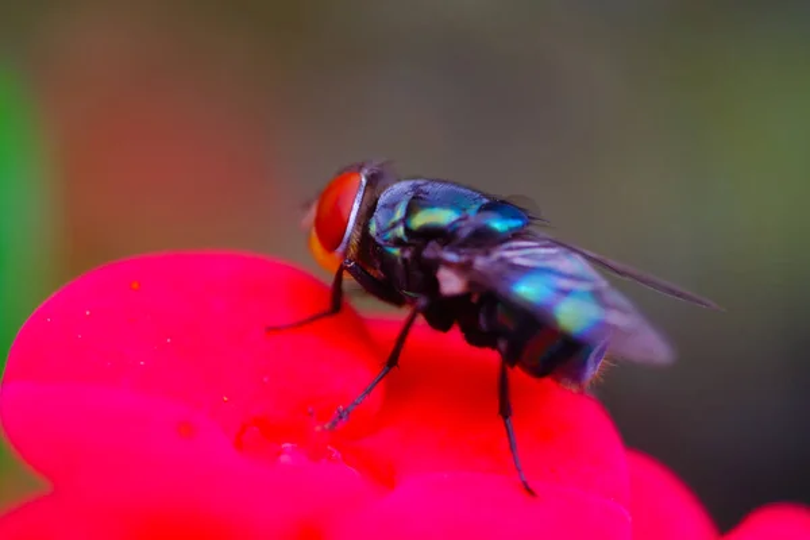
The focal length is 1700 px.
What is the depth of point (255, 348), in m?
0.04
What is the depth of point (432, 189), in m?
0.05
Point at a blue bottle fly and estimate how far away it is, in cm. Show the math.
Position in the image: (478, 280)
Endpoints: (312, 211), (672, 357)
Span in the image = √((672 − 312)² + (357 − 211)²) = 388 px
Real span ≈ 1.0 cm
Depth = focal length × real span ÷ span in the image = 1700 × 1.0 ÷ 388 = 4.4 cm
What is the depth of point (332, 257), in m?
0.05
